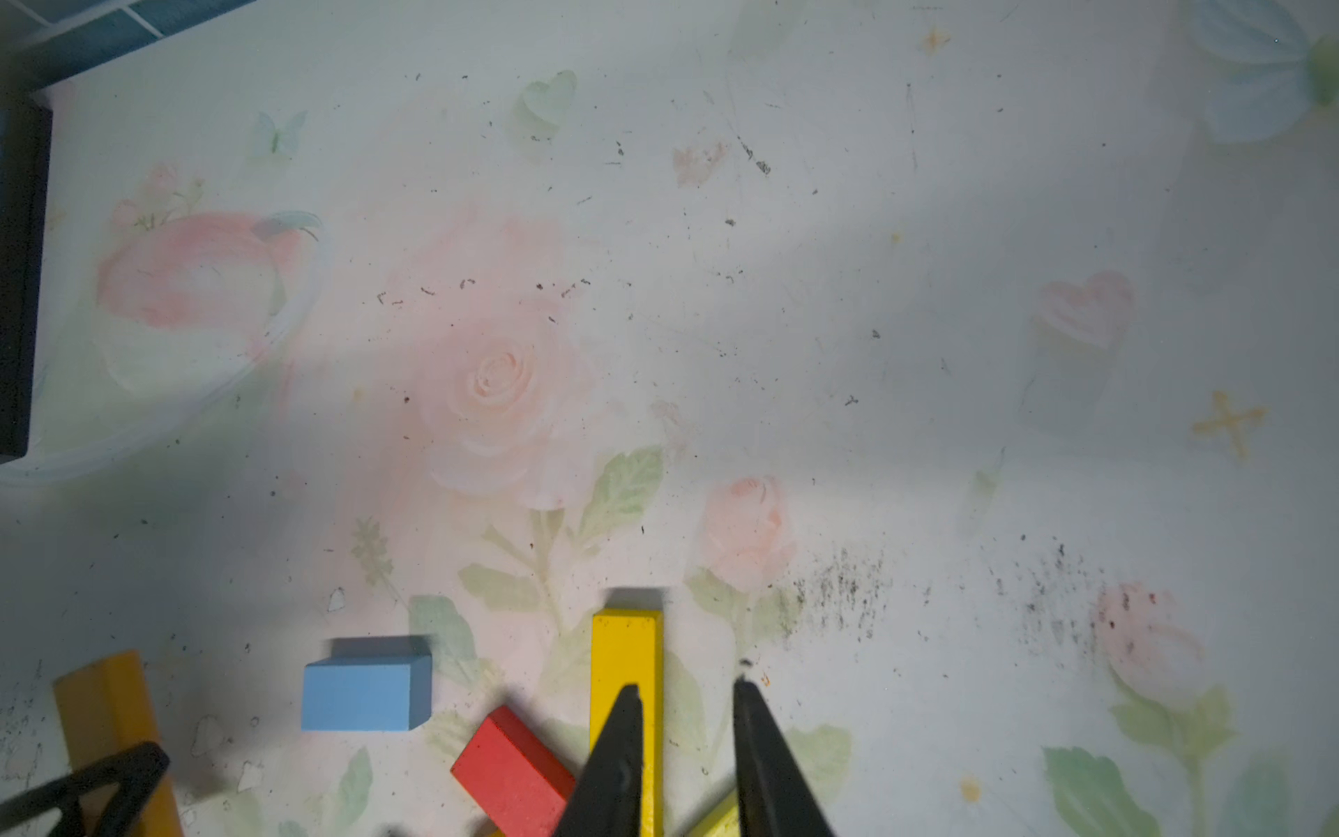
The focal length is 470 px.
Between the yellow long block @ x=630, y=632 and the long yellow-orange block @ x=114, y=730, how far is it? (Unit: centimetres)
22.2

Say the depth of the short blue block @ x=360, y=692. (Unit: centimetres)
22.6

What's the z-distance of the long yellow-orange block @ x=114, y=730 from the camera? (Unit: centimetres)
19.9

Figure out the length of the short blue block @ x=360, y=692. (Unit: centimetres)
6.4

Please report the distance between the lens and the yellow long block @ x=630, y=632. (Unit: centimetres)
20.7

